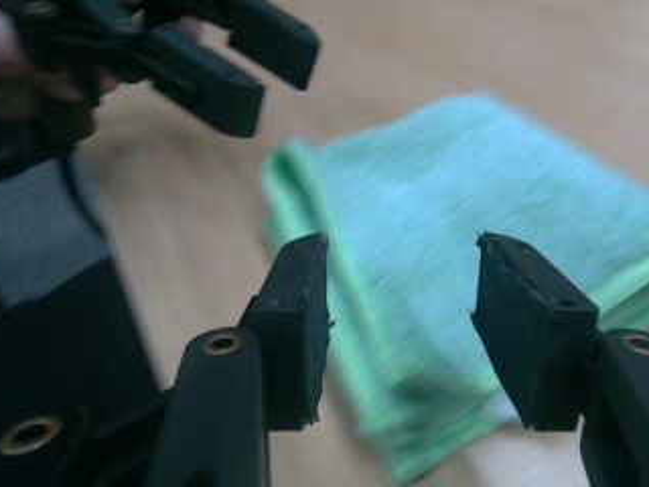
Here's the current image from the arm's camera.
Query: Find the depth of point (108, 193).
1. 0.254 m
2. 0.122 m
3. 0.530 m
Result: 1.
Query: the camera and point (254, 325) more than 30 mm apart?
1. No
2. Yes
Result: 2.
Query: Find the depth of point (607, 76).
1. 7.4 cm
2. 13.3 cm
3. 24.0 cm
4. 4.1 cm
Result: 3.
